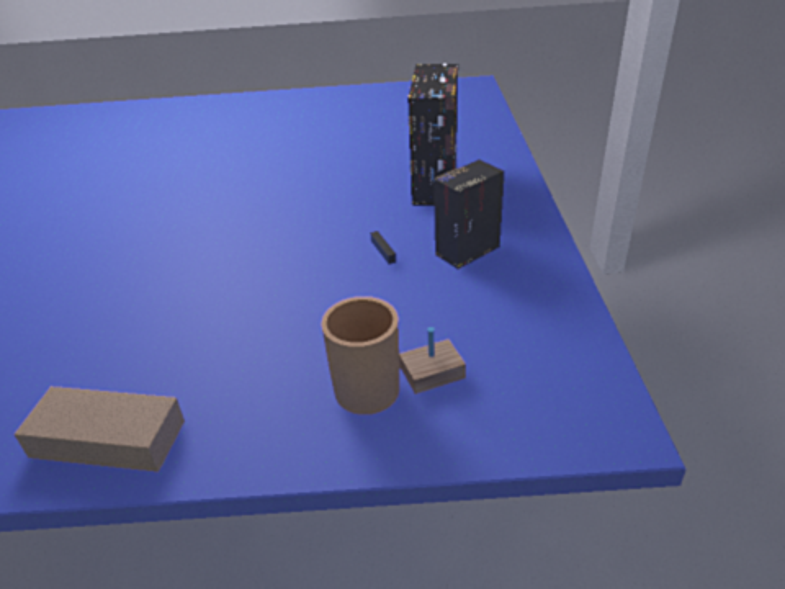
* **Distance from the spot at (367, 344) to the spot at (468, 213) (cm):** 29.6
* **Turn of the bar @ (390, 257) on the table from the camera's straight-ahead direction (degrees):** 21
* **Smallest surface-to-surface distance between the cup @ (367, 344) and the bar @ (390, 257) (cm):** 20.3
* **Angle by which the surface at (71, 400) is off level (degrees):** 0
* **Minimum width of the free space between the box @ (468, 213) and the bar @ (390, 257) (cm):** 5.5
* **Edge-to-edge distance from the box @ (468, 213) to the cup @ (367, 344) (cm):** 21.1
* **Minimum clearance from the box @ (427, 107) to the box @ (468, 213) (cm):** 8.7
